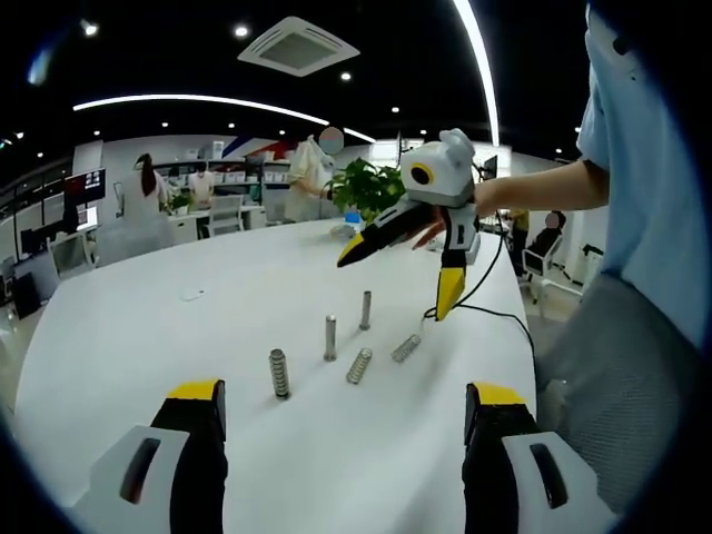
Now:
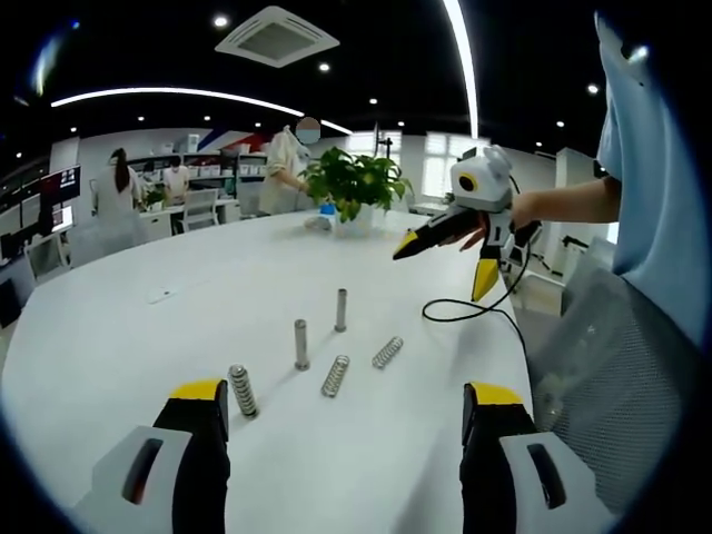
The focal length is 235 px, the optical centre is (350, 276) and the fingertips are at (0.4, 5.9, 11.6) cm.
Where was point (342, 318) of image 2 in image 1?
[366, 317]
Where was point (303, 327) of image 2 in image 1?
[333, 321]
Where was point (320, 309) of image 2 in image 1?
[343, 311]
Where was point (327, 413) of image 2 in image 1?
[349, 401]
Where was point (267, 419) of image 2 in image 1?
[297, 401]
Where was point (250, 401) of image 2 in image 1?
[285, 383]
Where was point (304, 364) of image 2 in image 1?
[331, 355]
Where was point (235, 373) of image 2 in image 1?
[275, 356]
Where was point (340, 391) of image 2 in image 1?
[362, 381]
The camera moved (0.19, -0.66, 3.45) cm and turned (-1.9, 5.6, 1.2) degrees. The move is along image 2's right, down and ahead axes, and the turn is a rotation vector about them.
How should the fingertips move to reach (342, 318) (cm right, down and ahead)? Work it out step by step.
Same point in image 1: (366, 317)
Lens distortion: small
Corrected for the turn = (366, 317) rotated by (1.9, -5.6, -1.2) degrees = (344, 309)
Disparity in y = 309 - 318 = -9 px, too small to triangulate
Depth ≈ 30.2 cm
Right of the camera = (x - centre x) · depth / focal length = (342 - 350) · 30.2 / 235 = -1.0 cm
Down from the camera = (y - centre y) · depth / focal length = (318 - 276) · 30.2 / 235 = 5.4 cm
Offset = (right, down, depth) - fingertips = (-1.0, 5.4, 30.2) - (0.4, 5.9, 11.6) = (-1.4, -0.5, 18.6) cm
Would closing now pinch that exact spot? no
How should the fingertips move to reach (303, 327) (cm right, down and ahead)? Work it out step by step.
Same point in image 1: (333, 321)
Lens distortion: too large to triangulate
Depth ≈ 21.6 cm
Right of the camera = (x - centre x) · depth / focal length = (303 - 350) · 21.6 / 235 = -4.3 cm
Down from the camera = (y - centre y) · depth / focal length = (327 - 276) · 21.6 / 235 = 4.7 cm
Offset = (right, down, depth) - fingertips = (-4.3, 4.7, 21.6) - (0.4, 5.9, 11.6) = (-4.7, -1.2, 10.0) cm
Would closing now pinch that exact spot? no
